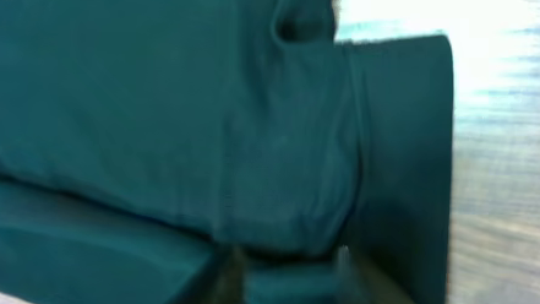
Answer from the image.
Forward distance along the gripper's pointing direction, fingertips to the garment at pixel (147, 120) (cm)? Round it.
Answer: 22 centimetres
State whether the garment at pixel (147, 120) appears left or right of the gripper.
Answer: left
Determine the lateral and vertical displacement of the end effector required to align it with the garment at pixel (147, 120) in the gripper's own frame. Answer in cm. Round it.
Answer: left by 12 centimetres, down by 6 centimetres
